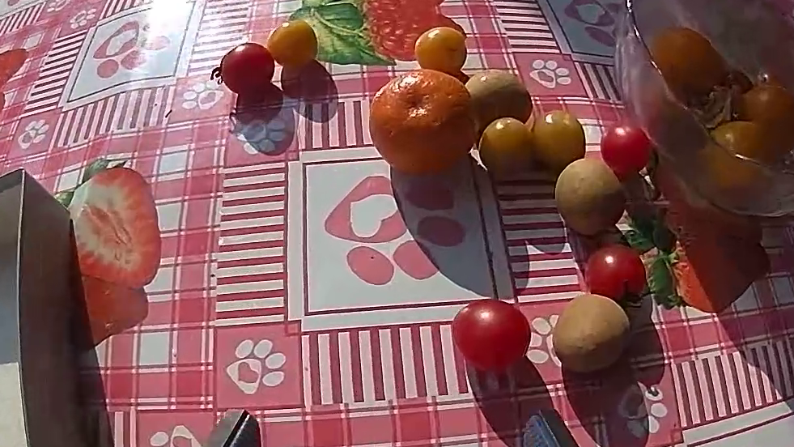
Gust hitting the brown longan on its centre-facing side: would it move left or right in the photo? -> right
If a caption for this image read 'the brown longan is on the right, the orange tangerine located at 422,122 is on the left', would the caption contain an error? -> no
